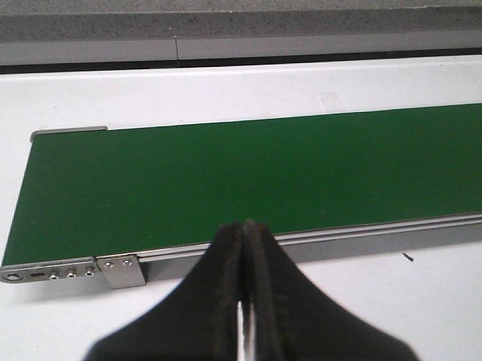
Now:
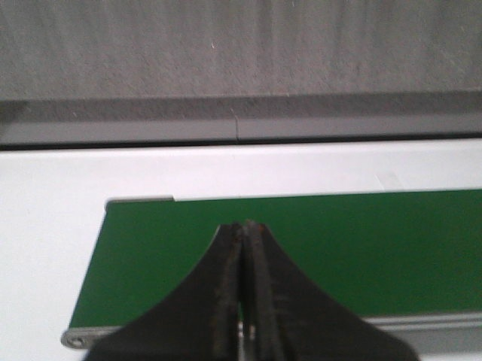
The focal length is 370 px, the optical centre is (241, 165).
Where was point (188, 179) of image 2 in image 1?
[126, 106]
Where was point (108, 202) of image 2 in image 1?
[34, 133]
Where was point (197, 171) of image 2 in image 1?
[136, 98]
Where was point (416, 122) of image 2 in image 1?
[361, 41]
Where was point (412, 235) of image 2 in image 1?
[349, 156]
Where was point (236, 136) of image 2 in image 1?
[176, 57]
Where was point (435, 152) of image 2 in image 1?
[377, 72]
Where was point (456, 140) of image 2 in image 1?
[397, 59]
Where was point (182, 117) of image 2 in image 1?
[113, 36]
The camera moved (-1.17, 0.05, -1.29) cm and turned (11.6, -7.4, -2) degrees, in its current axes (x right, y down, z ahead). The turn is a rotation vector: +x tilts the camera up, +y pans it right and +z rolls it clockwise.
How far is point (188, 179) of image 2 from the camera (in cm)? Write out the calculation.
Match in image 1: (126, 106)
Lens distortion: small
With the camera's turn undone = (126, 106) rotated by (-11.6, 7.4, 2) degrees = (179, 179)
Parallax in x = 179 - 188 = -9 px, too small to triangulate
Depth ~ 56.6 cm
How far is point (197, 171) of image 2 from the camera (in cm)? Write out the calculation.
Match in image 1: (136, 98)
Lens distortion: small
With the camera's turn undone = (136, 98) rotated by (-11.6, 7.4, 2) degrees = (188, 172)
Parallax in x = 188 - 197 = -9 px, too small to triangulate
Depth ~ 57.9 cm
